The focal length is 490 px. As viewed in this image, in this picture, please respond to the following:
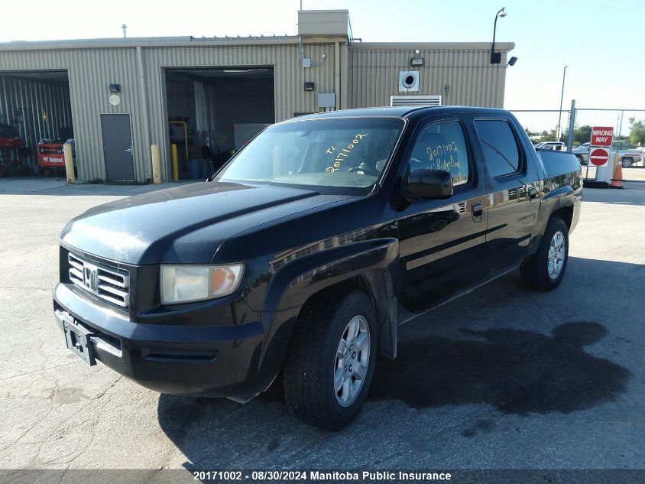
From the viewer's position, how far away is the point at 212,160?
20.9 metres

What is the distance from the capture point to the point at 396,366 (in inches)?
143

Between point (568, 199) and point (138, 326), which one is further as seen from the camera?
point (568, 199)

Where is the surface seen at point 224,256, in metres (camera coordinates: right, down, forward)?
(-0.45, 0.07, 2.25)

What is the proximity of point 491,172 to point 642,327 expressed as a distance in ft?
6.56

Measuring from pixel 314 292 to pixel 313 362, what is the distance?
0.37m

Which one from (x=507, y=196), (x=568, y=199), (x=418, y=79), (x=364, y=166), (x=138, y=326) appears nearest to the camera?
(x=138, y=326)

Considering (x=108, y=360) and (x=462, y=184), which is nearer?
(x=108, y=360)

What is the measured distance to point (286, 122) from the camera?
4250 mm

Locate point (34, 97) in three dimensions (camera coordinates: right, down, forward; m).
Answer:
(-13.45, -6.74, 22.79)

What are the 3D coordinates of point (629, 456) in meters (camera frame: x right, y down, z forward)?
(1.63, 1.14, 2.59)

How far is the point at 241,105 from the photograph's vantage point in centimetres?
2647

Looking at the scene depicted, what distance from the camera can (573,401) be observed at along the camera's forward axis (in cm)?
314

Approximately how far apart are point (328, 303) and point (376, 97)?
15219mm

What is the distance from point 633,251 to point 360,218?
6187mm

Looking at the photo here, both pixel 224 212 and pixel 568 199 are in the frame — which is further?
pixel 568 199

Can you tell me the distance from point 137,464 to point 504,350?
2800 millimetres

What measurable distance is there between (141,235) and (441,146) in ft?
7.42

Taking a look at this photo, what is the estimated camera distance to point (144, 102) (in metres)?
16.9

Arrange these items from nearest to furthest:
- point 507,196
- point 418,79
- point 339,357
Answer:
point 339,357, point 507,196, point 418,79

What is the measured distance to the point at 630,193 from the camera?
1493cm

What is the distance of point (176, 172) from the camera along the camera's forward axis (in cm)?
1814

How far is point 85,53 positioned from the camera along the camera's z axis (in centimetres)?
1685
